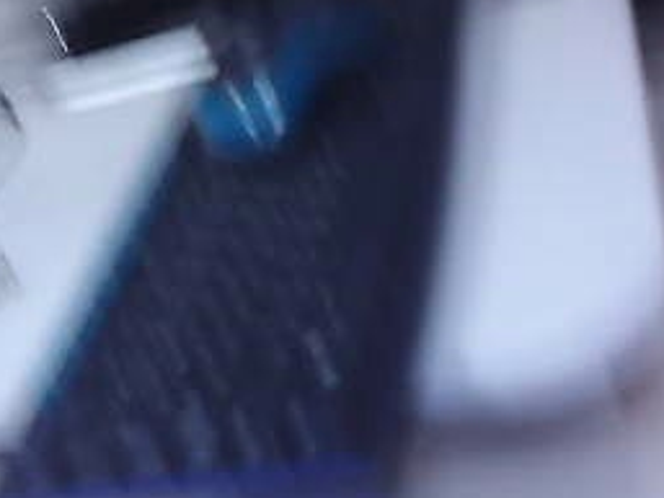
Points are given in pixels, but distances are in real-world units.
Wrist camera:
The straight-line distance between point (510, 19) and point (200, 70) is 19.3 cm.
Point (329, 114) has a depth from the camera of 48.8 cm.
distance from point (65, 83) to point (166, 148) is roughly 22.2 cm
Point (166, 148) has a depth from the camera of 52.4 cm.
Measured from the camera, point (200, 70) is 66.9 cm away.
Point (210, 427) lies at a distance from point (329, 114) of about 17.5 cm.
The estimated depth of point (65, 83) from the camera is 71.8 cm.
